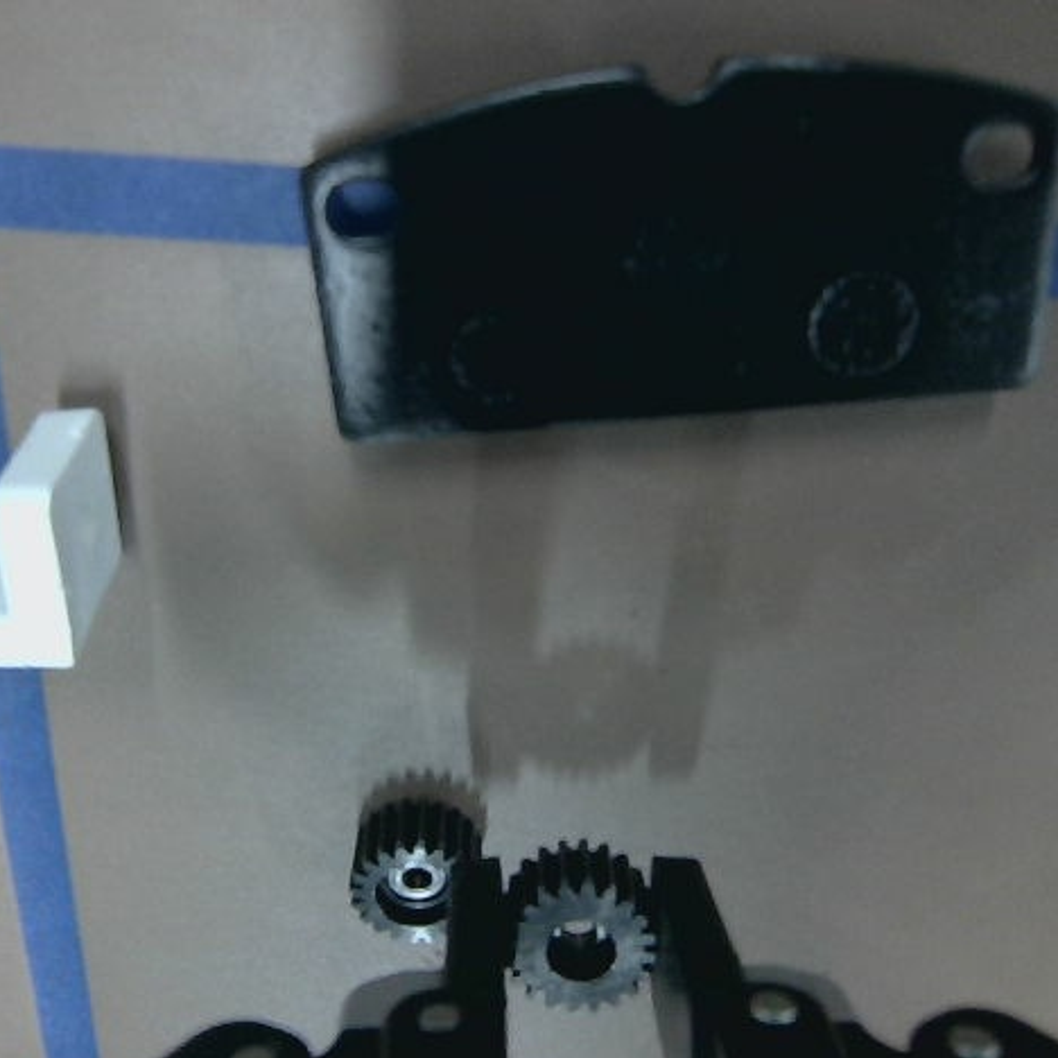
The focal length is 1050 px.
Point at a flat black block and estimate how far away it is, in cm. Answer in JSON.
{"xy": [681, 238], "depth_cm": 12.5}
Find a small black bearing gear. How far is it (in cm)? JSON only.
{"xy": [575, 943], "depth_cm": 14.7}
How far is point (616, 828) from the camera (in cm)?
17.8
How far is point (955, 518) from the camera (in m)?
0.15
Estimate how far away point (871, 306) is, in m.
0.13
